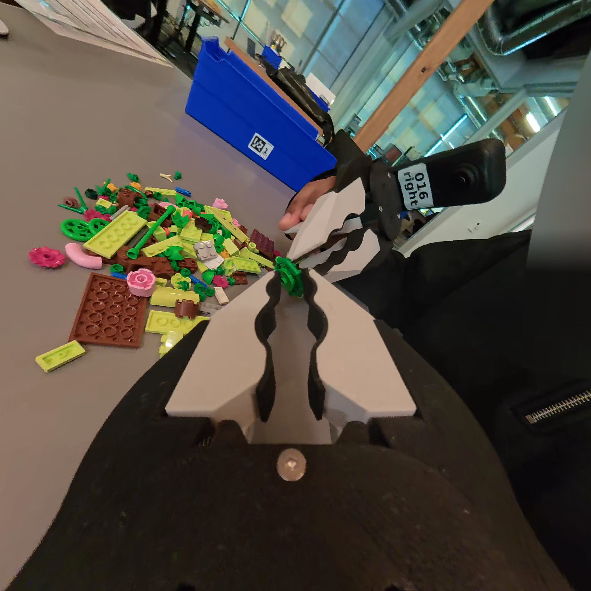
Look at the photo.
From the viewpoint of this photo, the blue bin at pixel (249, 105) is 42 cm away.
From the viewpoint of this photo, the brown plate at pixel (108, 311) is 15 cm away.
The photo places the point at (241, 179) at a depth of 40 cm.
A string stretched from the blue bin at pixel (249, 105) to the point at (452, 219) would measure 308 cm.
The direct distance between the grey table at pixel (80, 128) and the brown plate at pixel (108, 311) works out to 21 cm.
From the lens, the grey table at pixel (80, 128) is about 23 cm away.
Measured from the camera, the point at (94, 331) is 14 cm away.
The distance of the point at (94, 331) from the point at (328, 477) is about 15 cm.
